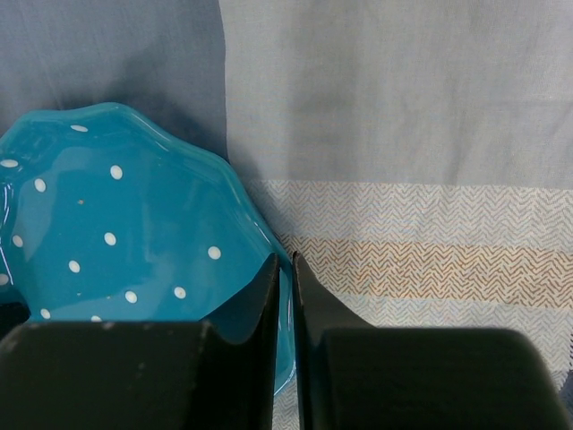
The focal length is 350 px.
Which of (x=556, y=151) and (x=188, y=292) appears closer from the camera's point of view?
(x=556, y=151)

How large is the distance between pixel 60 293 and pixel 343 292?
6.53 inches

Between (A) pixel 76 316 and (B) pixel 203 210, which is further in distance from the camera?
(A) pixel 76 316

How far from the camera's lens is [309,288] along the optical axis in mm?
102

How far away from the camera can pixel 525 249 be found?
142mm

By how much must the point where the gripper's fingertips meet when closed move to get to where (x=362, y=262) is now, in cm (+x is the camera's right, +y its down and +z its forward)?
(3.4, 0.4, 1.1)

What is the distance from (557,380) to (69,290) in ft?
0.831

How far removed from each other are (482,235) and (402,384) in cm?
13.4

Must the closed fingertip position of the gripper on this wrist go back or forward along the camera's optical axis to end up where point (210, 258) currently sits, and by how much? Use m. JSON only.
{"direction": "forward", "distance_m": 0.023}

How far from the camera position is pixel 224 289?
17.6 cm

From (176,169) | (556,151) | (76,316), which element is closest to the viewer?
(556,151)

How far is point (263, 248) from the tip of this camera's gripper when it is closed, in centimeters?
1.7

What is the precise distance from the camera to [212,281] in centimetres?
17.6

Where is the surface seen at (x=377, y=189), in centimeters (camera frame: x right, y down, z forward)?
(3.7, -1.2, 15.0)

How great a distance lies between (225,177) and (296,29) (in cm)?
6.7

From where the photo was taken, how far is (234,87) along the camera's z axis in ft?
0.500

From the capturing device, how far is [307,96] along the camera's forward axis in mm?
147

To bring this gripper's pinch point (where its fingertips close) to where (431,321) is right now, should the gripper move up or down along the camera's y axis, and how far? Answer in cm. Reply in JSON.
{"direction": "down", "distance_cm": 3.1}

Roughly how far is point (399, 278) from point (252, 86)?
0.107 metres

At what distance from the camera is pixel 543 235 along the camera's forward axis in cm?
13.9

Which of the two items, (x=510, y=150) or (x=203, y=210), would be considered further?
(x=203, y=210)

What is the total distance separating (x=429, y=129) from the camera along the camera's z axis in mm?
139

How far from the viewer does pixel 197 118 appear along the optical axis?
6.32 inches

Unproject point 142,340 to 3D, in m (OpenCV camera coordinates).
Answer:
(-0.014, 0.012, 0.033)

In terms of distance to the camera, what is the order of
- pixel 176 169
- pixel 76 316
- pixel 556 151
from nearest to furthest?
pixel 556 151 → pixel 176 169 → pixel 76 316

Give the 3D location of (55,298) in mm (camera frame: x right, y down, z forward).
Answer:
(-141, 49, 207)

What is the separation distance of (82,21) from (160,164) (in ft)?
0.239
